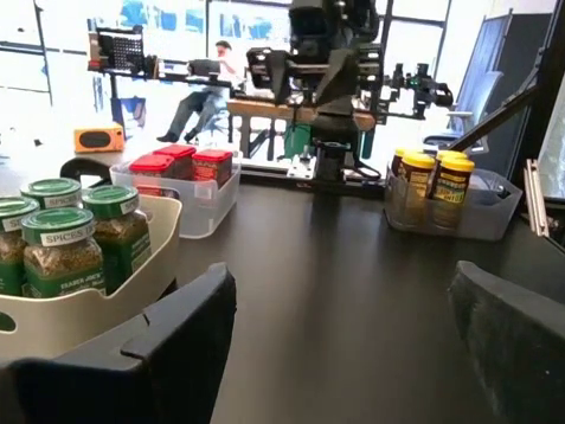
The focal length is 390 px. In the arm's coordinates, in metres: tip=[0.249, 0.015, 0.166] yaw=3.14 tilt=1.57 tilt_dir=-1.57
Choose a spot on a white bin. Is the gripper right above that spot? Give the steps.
White bin: pixel (62, 320)
Going straight down, the gripper lands: below the picture
Error right in the picture: about -0.170 m
Error up in the picture: about 0.127 m
Picture right, in the arm's axes = (cos(yaw), sin(yaw)) = (cos(3.14), sin(3.14)) = (-1.000, 0.002)
Picture up, in the arm's axes = (-sin(yaw), cos(yaw)) = (-0.002, -1.000)
Move = error right * picture right + error up * picture up = -0.170 * (-1.000, 0.002) + 0.127 * (-0.002, -1.000) = (0.170, -0.127) m
Goal = tip + move = (0.249, 0.015) + (0.170, -0.127) = (0.419, -0.112) m
Length of the move = sqrt(0.170^2 + (-0.127)^2) = 0.212 m
Lined up (within 0.02 m)? 0.212 >= 0.02, so no
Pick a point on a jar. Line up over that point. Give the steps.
Jar: pixel (62, 252)
Going straight down, the gripper lands: below the picture
Error right in the picture: about -0.190 m
Error up in the picture: about 0.167 m
Picture right, in the arm's axes = (cos(yaw), sin(yaw)) = (cos(3.14), sin(3.14)) = (-1.000, 0.002)
Picture up, in the arm's axes = (-sin(yaw), cos(yaw)) = (-0.002, -1.000)
Move = error right * picture right + error up * picture up = -0.190 * (-1.000, 0.002) + 0.167 * (-0.002, -1.000) = (0.190, -0.167) m
Goal = tip + move = (0.249, 0.015) + (0.190, -0.167) = (0.439, -0.152) m
Length of the move = sqrt(0.190^2 + (-0.167)^2) = 0.253 m
Lined up already (within 0.02 m)? 0.253 >= 0.02, so no
